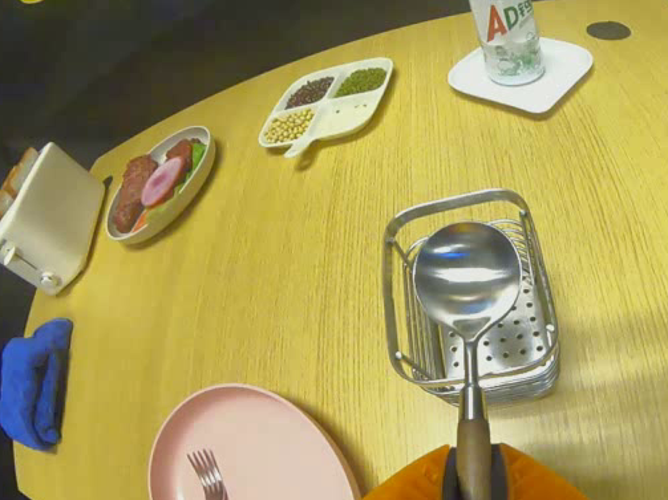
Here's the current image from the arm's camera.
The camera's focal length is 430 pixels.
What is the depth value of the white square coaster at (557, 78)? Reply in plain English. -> The camera is separated from the white square coaster at (557, 78) by 363 millimeters.
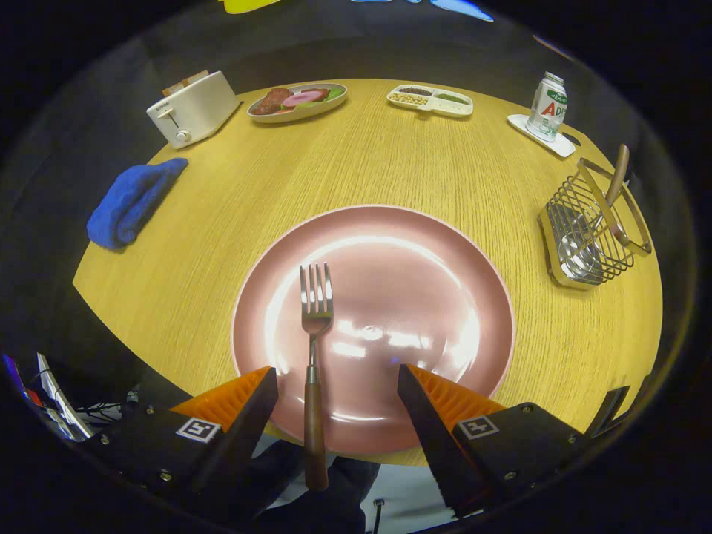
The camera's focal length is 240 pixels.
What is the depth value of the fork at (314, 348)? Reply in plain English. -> The camera is separated from the fork at (314, 348) by 159 millimeters.
